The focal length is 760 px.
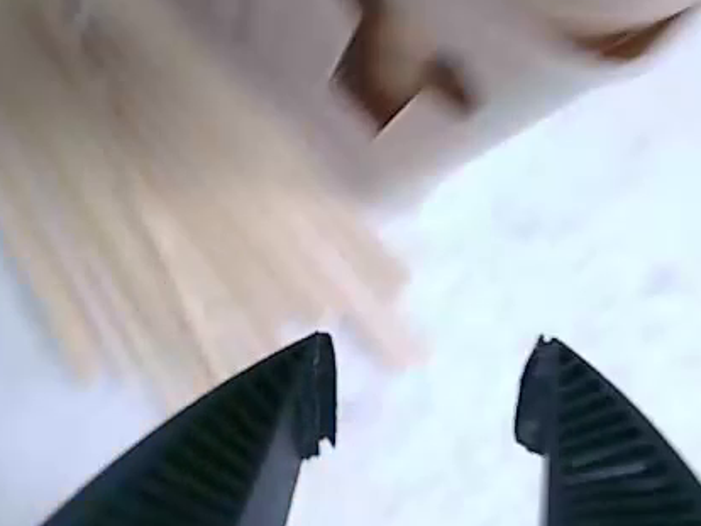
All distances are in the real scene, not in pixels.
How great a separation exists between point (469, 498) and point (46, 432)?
5.87 inches

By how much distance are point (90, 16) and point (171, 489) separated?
228 millimetres

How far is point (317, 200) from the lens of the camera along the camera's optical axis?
0.287 meters

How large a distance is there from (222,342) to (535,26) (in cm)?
16.3

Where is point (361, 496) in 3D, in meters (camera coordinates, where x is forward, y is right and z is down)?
(0.276, 0.004, 0.083)

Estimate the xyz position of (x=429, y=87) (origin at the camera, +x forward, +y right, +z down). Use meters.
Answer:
(0.199, 0.021, -0.047)

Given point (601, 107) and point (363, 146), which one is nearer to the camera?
point (363, 146)

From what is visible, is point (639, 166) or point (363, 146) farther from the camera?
point (639, 166)

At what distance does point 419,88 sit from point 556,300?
13.3 cm

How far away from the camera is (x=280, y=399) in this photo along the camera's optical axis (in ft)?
0.368

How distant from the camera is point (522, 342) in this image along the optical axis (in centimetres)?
29.7

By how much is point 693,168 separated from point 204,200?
0.208 metres

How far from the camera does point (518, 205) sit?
0.306 metres

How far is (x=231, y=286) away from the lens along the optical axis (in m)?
0.276

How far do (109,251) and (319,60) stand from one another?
0.101 meters

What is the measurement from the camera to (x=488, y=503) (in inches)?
11.21

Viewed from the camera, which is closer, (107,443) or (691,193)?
(107,443)

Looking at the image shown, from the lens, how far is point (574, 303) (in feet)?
0.998

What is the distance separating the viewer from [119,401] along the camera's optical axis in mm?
263

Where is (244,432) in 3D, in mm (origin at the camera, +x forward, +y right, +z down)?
(105, -14, 23)

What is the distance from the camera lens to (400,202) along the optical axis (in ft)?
0.957
